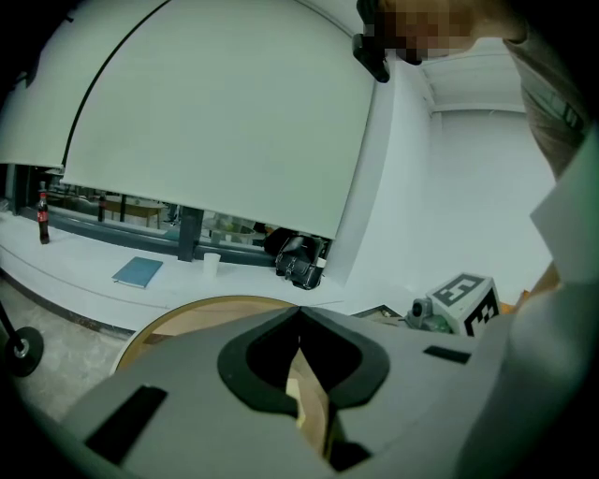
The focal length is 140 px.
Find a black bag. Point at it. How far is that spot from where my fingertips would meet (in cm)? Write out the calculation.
Where the fingertips would meet: pixel (307, 303), depth ~ 11.0 cm
Black bag: pixel (300, 263), depth ~ 76.2 cm
Forward = object depth - fingertip depth = 76.2 - 11.0 = 65.2 cm
Right of the fingertips ~ 0.7 cm
Down from the fingertips ~ 8.3 cm
Distance = sqrt(forward**2 + right**2 + down**2) = sqrt(65.2**2 + 0.7**2 + 8.3**2) = 65.7 cm
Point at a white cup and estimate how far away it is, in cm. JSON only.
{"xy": [211, 258], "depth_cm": 57.5}
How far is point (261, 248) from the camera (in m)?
1.066
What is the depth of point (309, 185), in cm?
77.6
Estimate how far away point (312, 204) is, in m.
0.818
